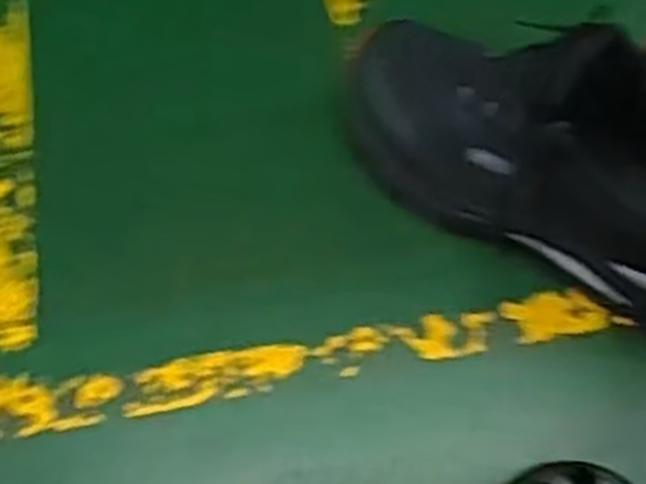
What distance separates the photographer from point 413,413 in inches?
26.03

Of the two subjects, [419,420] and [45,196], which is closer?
[419,420]

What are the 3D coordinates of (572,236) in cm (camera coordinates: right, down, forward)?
(15.9, -0.4, 65.9)

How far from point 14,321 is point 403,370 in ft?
0.85

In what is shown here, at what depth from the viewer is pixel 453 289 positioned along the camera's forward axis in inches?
30.26

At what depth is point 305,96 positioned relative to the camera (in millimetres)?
826

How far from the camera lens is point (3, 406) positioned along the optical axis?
65.1cm

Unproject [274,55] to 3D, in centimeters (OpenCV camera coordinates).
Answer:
(-3.9, -15.3, 84.2)

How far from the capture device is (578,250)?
0.66 meters

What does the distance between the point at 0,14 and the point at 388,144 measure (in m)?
0.36

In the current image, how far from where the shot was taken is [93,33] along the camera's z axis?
832mm

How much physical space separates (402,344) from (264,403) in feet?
0.32

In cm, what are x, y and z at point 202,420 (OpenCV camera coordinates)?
(-7.6, 11.3, 65.5)

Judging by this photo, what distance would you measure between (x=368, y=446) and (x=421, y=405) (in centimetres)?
4.6

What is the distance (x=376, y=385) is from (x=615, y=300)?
0.553 ft

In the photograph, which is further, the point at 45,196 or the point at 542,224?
the point at 45,196

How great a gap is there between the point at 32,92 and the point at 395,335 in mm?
340

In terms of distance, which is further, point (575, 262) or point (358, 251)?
point (358, 251)

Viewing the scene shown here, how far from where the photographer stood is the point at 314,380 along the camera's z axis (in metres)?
0.67

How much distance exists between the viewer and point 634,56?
0.62 m

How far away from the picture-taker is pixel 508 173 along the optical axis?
2.201 feet
